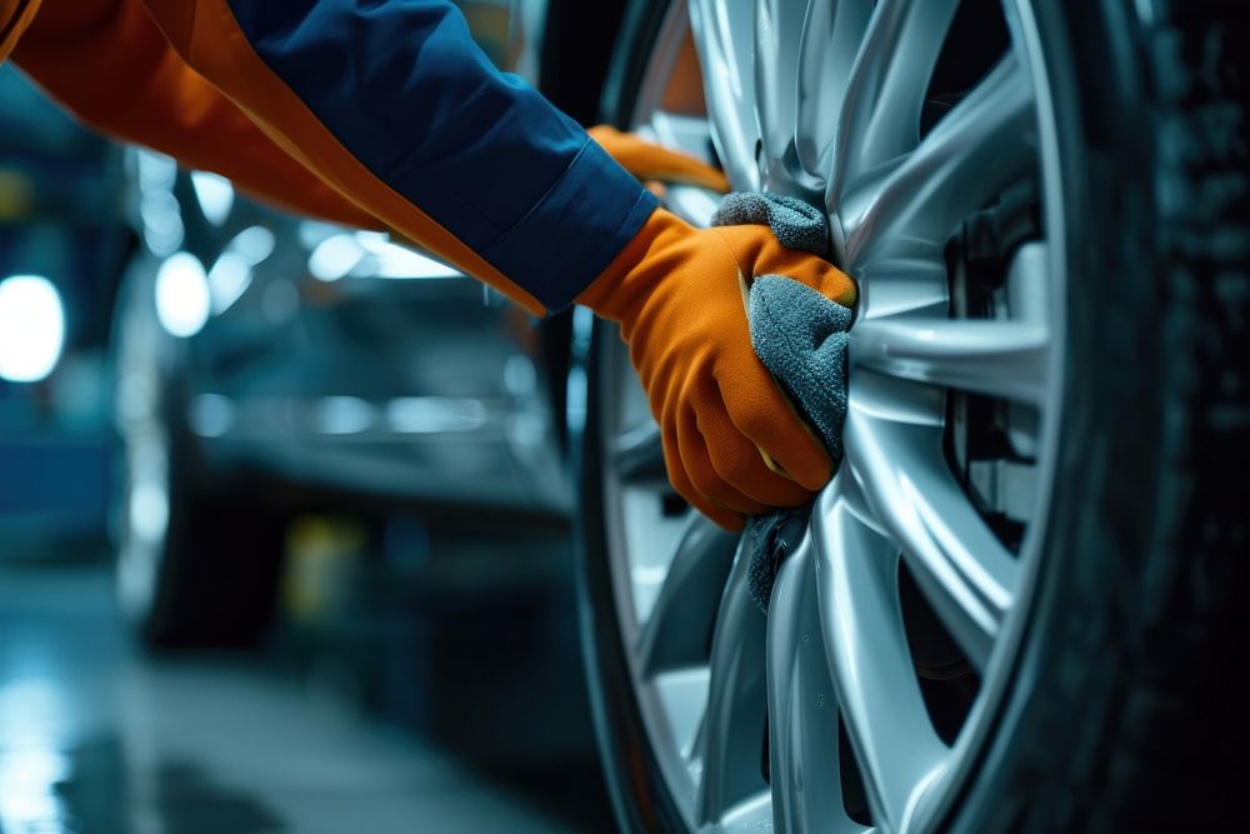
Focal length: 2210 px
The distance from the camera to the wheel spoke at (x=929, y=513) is 1.26 m.
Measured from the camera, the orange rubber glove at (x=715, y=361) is 1.37 m away.
